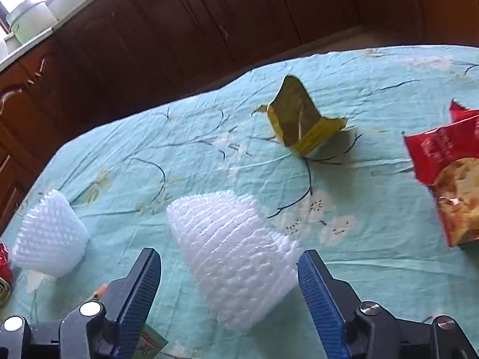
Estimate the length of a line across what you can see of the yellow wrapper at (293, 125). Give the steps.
Actual size ≈ 3.7 cm
Opposite edges: (279, 142), (314, 103)
Size in pixels = √((314 − 279)² + (142 − 103)²) = 52 px
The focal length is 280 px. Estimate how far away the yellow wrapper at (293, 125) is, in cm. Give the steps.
Distance from the camera = focal length × actual size ÷ size in pixels = 280 × 3.7 ÷ 52 = 19.9 cm
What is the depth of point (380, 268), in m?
0.135
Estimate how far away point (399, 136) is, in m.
0.184
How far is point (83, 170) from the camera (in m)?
0.377
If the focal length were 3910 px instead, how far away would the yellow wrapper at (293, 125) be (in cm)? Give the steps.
Distance from the camera = focal length × actual size ÷ size in pixels = 3910 × 3.7 ÷ 52 = 278.2 cm
